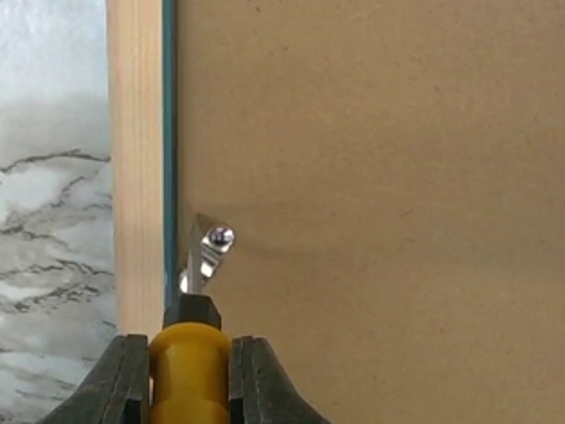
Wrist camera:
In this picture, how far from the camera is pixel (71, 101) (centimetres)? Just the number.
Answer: 20.6
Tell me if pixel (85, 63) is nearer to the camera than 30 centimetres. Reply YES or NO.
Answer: YES
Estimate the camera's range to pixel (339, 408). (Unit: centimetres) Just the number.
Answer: 21.8
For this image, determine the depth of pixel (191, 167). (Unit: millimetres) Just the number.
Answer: 206
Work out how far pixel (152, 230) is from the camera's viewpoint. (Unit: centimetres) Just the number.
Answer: 20.5
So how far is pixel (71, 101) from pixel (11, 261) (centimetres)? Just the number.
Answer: 5.6
